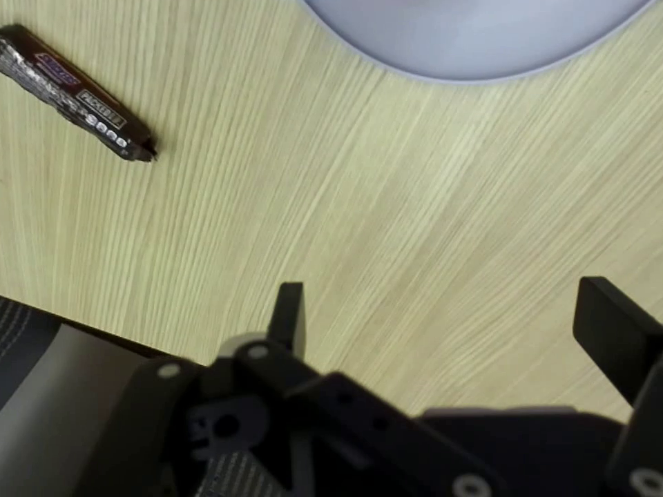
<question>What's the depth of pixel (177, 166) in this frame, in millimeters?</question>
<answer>about 423 mm</answer>
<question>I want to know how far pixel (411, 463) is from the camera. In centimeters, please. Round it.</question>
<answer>about 7 cm</answer>
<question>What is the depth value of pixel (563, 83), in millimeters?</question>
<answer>about 328 mm</answer>
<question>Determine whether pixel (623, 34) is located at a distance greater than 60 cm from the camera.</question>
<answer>no</answer>
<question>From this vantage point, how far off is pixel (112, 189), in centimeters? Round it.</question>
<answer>about 45 cm</answer>
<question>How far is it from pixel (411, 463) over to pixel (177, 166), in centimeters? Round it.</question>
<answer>about 39 cm</answer>
